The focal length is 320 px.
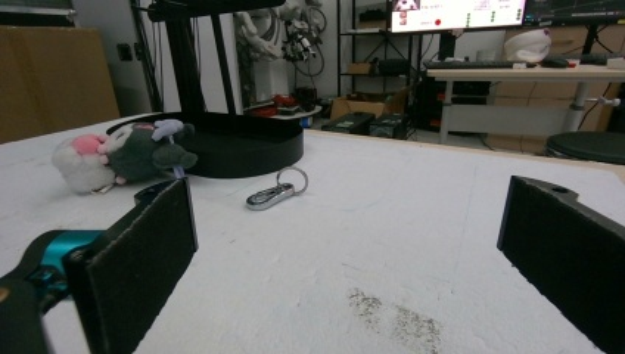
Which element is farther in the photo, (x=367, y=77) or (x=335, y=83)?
(x=335, y=83)

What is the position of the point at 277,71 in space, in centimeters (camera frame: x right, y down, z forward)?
(-34.2, -103.4, 316.0)

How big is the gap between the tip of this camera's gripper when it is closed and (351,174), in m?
0.23

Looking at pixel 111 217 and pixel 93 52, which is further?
pixel 93 52

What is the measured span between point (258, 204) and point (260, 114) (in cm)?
270.9

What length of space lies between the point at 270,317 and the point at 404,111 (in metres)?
2.88

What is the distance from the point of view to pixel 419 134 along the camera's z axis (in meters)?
2.77

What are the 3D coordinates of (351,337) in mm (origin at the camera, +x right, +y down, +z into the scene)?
(19, 79, 157)

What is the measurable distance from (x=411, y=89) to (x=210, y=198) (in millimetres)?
2788

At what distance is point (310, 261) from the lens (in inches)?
8.30

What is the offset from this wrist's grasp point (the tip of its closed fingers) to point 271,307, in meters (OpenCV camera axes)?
(-0.031, 0.066, 0.063)

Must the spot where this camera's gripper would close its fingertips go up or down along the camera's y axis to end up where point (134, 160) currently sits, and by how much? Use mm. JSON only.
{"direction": "up", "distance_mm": 23}

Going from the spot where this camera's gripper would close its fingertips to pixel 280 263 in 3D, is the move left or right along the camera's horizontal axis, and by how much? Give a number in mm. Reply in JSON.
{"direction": "left", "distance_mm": 30}

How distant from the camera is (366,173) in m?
0.34

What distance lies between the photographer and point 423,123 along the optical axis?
2.86 meters

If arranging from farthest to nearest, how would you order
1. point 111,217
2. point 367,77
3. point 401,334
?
point 367,77 > point 111,217 > point 401,334

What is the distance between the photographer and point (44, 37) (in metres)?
1.66

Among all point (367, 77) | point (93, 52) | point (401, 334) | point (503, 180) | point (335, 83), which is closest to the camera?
point (401, 334)

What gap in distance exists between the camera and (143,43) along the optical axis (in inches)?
70.21

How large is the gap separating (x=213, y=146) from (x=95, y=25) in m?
2.30

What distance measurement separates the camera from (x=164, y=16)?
0.46 metres

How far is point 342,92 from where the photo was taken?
133.78 inches

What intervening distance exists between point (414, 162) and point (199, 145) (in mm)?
299

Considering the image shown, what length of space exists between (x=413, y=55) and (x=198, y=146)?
116.28 inches

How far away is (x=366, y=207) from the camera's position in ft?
0.91

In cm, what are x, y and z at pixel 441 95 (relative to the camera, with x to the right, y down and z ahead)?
(108.2, -68.2, 268.1)

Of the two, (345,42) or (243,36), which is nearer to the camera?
(243,36)
